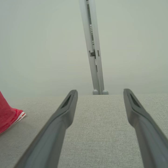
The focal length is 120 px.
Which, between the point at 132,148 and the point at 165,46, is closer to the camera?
the point at 132,148

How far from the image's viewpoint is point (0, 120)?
0.355 meters

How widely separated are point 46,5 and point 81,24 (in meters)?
0.227

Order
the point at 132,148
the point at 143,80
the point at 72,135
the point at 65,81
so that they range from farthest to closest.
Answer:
the point at 65,81 → the point at 143,80 → the point at 72,135 → the point at 132,148

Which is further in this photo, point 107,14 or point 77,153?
point 107,14

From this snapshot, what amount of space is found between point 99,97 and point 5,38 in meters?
0.784

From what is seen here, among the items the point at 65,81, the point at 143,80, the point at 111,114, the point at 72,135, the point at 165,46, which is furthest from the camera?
the point at 65,81

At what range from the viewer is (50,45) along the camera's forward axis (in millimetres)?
762

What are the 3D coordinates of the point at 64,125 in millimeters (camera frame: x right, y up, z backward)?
(-13, -28, -81)

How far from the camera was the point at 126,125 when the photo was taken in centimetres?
28.2

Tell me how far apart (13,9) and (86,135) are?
0.849 m

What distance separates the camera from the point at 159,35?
0.552m

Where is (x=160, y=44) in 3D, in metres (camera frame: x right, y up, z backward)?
(0.407, 0.211, -0.568)

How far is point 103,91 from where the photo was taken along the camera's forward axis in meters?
0.780

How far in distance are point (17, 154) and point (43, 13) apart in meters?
0.710

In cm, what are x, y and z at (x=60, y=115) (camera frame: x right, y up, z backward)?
(-1.6, -2.2, -8.2)

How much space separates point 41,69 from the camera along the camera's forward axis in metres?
0.859

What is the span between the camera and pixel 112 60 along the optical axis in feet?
2.225

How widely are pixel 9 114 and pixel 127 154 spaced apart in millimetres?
357

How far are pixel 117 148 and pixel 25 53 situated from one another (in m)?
0.845

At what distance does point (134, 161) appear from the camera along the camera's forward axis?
200 mm

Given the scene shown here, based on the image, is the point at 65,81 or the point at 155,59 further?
the point at 65,81

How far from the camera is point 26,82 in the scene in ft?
3.122
